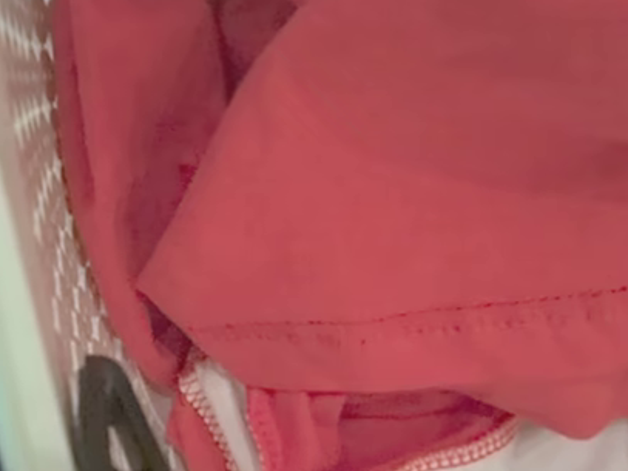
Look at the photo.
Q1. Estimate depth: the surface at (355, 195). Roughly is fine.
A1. 14cm.

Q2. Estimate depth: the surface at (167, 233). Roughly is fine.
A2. 14cm.

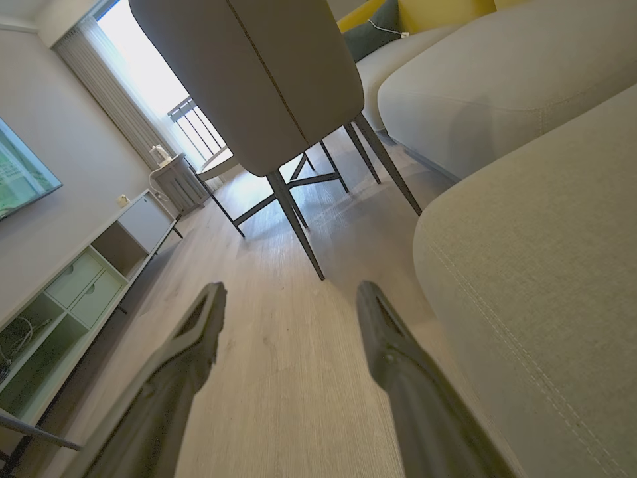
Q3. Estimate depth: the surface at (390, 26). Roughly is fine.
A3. 229cm.

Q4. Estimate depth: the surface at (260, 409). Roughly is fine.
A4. 83cm.

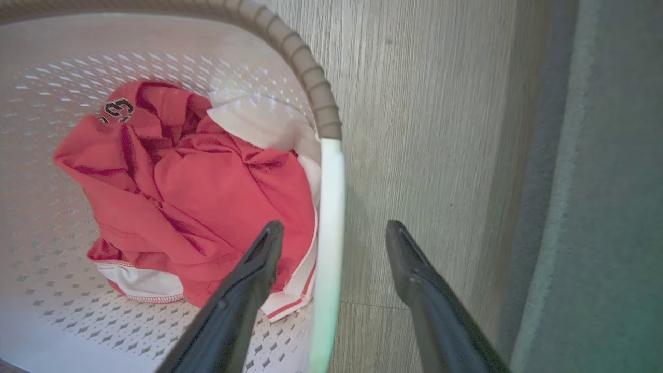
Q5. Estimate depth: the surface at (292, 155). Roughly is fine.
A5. 19cm.

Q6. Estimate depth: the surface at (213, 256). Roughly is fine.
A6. 17cm.

